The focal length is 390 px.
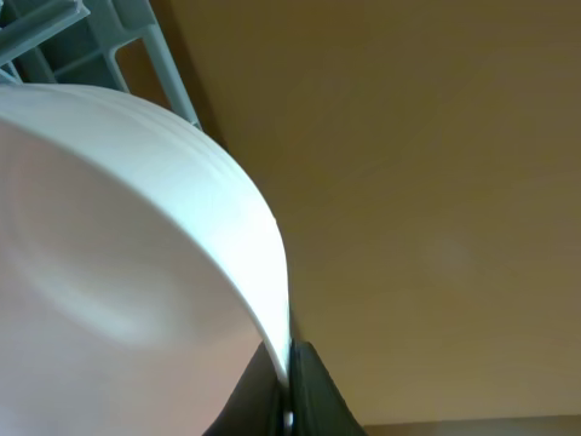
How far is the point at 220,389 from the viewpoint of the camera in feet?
0.43

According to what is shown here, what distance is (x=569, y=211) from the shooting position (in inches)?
19.30

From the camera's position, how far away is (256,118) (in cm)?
53.5

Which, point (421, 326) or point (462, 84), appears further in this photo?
point (421, 326)

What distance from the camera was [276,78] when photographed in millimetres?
512

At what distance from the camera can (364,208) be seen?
546mm

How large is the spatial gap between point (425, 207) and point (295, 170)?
18.2 cm

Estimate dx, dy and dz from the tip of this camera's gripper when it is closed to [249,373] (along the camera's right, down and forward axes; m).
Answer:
(-0.006, -0.005, -0.021)

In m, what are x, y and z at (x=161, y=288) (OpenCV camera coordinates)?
(-0.042, 0.023, 0.127)

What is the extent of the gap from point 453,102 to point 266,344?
0.48 m

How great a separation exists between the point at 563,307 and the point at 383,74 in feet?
1.29

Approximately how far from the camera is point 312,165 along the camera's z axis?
54.1 centimetres

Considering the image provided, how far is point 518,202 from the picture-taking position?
50.0cm

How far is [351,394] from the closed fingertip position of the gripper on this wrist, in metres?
0.63

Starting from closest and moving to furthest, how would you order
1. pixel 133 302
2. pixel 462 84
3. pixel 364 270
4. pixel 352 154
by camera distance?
pixel 133 302 < pixel 462 84 < pixel 352 154 < pixel 364 270

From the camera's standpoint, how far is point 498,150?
0.49 m

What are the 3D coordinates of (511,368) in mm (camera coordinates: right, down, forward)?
(326, 222, 581)

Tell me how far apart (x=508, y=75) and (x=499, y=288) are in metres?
0.28

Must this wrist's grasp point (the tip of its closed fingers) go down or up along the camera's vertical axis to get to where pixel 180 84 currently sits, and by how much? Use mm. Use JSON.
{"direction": "up", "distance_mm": 124}

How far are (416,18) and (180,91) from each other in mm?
330

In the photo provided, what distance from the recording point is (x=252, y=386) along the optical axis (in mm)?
69

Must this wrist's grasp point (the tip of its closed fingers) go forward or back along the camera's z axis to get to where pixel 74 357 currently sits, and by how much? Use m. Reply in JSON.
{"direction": "forward", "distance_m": 0.033}

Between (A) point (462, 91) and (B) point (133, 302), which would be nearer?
(B) point (133, 302)

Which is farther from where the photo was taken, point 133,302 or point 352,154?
point 352,154

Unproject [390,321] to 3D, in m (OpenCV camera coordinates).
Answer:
(0.151, 0.157, 0.598)

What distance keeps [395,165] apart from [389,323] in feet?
0.80

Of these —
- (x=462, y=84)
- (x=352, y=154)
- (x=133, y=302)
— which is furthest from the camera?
(x=352, y=154)
